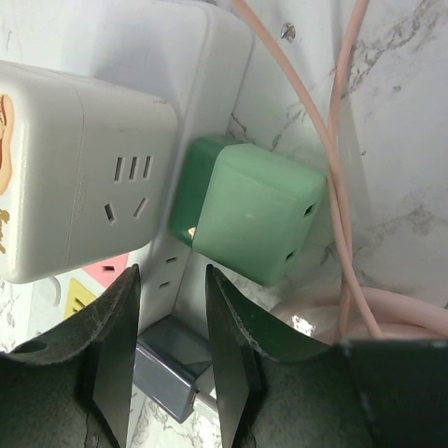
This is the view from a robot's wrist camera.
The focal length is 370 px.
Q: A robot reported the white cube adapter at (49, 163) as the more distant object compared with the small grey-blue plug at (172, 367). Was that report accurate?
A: no
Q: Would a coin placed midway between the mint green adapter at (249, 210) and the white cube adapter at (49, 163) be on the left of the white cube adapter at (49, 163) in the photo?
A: no
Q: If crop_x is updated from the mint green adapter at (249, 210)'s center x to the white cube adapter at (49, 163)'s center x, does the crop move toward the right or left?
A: left
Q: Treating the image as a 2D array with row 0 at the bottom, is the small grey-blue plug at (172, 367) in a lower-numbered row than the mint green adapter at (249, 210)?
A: yes
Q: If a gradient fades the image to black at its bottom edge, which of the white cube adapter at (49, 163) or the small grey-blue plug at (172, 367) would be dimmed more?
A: the small grey-blue plug
